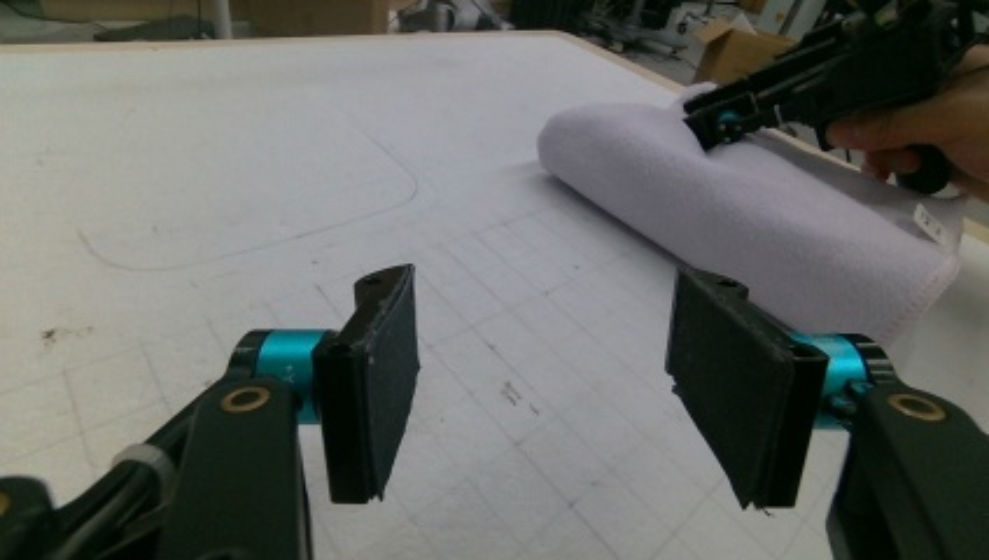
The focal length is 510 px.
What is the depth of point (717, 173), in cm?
23.8
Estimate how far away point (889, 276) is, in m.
0.194
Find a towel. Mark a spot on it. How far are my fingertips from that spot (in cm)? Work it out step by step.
Where the fingertips would meet: at (537, 313), depth ≈ 11.4 cm
Towel: at (749, 211), depth ≈ 22.3 cm
Ahead = object depth - fingertip depth = 22.3 - 11.4 = 10.9 cm
Right of the fingertips ≈ 10.3 cm
Down from the fingertips ≈ -3.8 cm
Distance = sqrt(ahead^2 + right^2 + down^2) = sqrt(10.9^2 + 10.3^2 + (-3.8)^2) = 15.5 cm
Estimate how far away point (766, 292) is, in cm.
22.3
